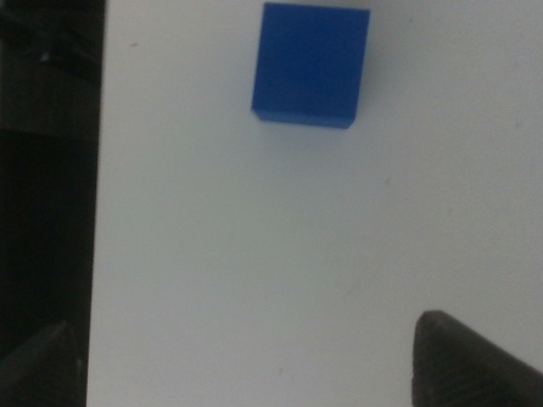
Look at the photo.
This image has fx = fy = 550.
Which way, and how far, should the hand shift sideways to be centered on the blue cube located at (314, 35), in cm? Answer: It comes to 3.3 centimetres to the right.
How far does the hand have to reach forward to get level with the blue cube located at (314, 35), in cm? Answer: 15.8 centimetres or so.
